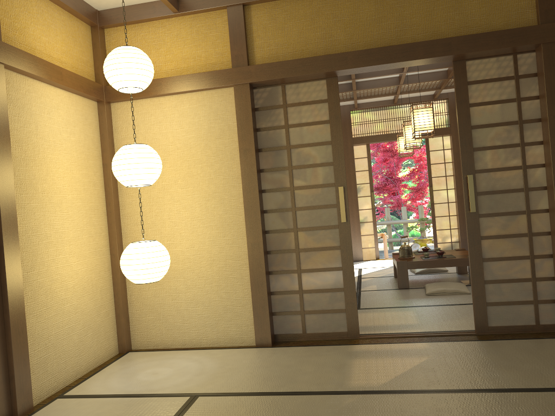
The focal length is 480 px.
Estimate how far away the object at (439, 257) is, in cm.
618.4
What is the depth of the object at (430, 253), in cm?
674.8
